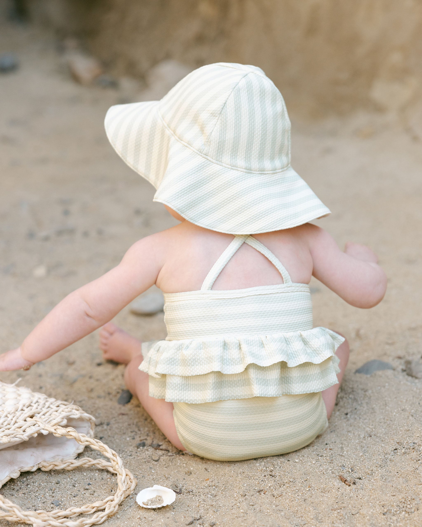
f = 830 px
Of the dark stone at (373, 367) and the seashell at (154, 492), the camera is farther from the dark stone.
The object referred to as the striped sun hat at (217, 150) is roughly 280 mm long.
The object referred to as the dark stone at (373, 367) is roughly 53 mm long.
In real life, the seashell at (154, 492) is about 45 mm long.
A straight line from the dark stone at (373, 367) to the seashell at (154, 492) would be 401 mm long.
